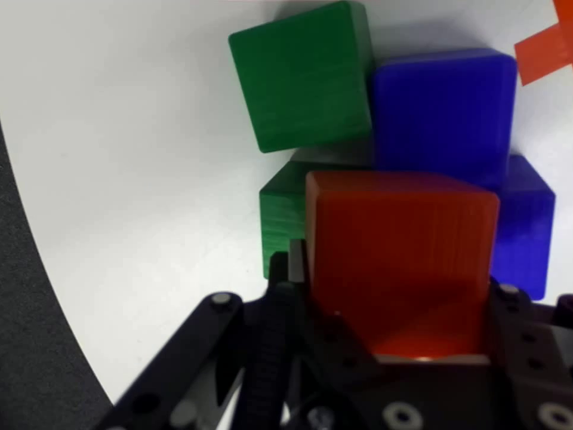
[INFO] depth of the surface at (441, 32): 0.183 m
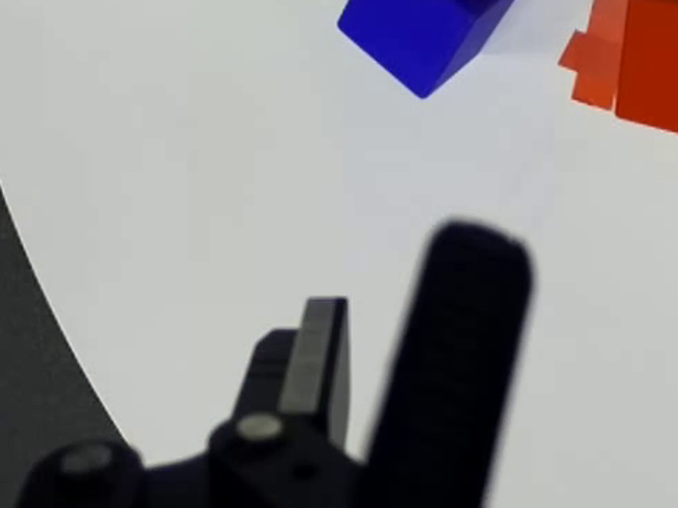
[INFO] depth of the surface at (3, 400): 2.940 m
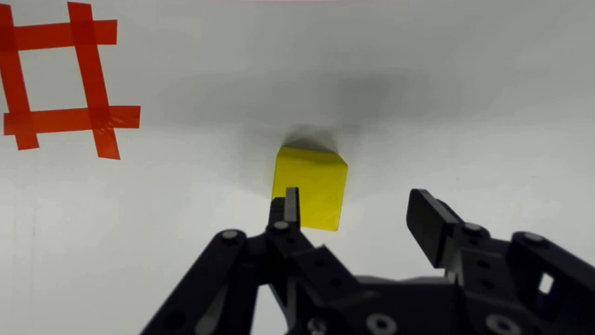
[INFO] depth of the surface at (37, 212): 0.281 m
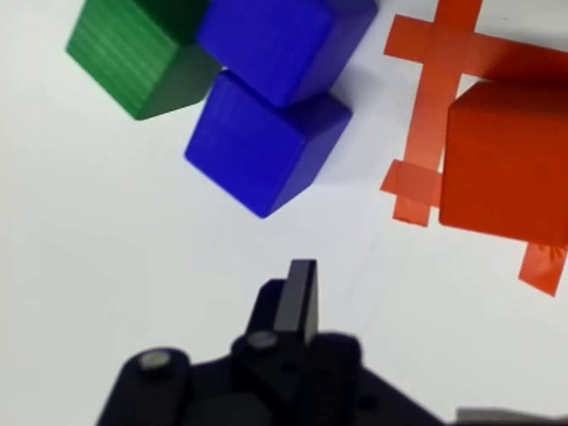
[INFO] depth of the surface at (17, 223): 0.449 m
